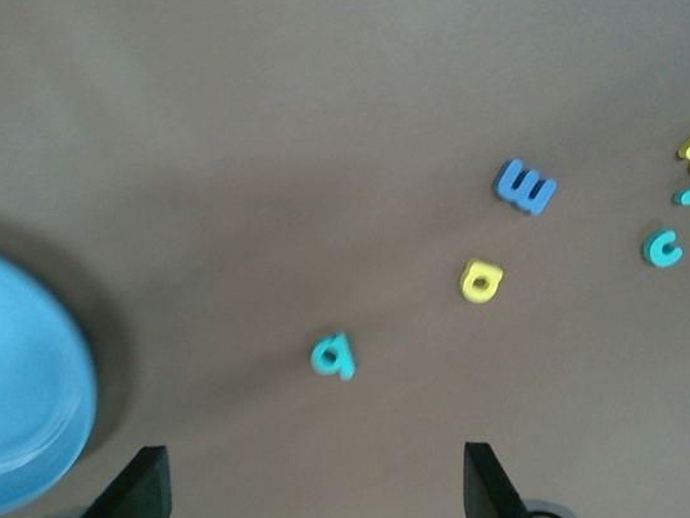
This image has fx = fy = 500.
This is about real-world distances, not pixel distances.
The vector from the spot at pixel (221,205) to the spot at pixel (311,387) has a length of 14.2 cm.
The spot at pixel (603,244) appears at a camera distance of 33.9 cm.
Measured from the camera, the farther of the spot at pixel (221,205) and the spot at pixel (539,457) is the spot at pixel (539,457).
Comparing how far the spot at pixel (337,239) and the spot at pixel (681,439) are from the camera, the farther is the spot at pixel (681,439).
